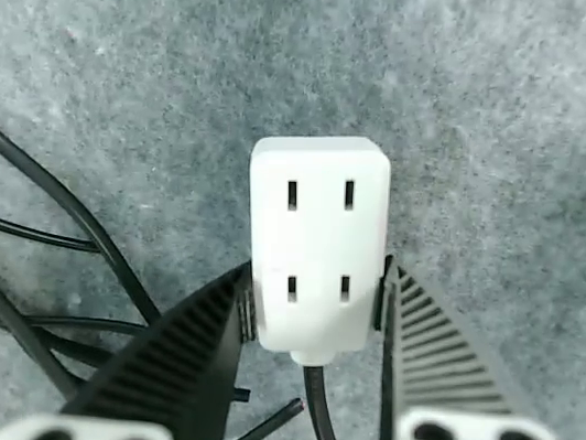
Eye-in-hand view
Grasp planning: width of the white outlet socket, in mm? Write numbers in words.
Thirty-two millimetres.

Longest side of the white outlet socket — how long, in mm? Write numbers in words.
Fifty-nine millimetres.

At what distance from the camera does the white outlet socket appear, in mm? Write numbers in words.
One hundred fifteen millimetres.

